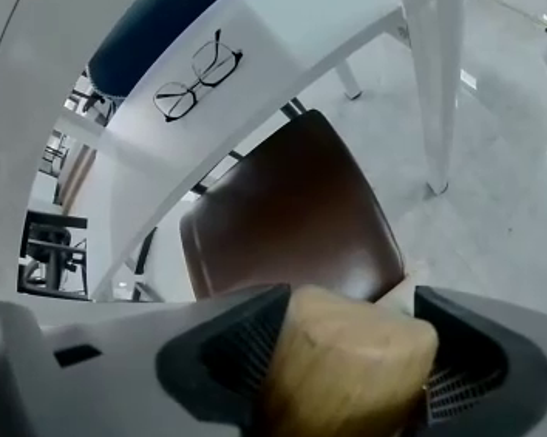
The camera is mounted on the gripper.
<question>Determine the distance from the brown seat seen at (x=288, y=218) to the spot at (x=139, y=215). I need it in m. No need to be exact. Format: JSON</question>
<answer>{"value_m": 0.21}</answer>
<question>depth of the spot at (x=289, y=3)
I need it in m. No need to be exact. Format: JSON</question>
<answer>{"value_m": 0.23}</answer>
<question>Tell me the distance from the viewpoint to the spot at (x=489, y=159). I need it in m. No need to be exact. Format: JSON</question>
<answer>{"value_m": 0.47}</answer>
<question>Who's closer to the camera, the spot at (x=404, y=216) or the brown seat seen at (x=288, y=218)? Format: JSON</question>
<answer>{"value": "brown seat seen at (x=288, y=218)"}</answer>
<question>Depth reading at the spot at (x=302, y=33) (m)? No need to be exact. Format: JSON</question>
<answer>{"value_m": 0.21}</answer>
